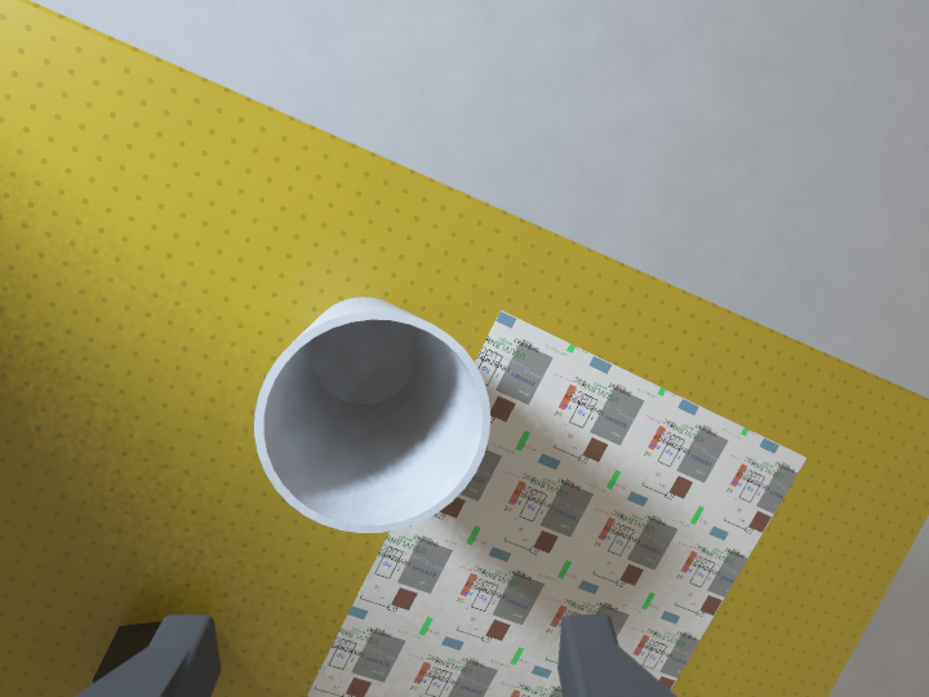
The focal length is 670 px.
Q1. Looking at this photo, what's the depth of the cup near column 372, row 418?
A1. 31.8 cm.

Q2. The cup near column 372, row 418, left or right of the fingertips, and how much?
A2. Left: 2.6 cm.

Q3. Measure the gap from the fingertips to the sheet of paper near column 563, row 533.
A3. 26.9 cm.

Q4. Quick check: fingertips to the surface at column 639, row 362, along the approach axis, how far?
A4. 23.8 cm.

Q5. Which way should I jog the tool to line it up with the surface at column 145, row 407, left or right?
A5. Left.

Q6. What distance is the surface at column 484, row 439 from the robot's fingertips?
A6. 12.0 cm.

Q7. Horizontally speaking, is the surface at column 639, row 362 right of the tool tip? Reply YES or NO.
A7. YES.

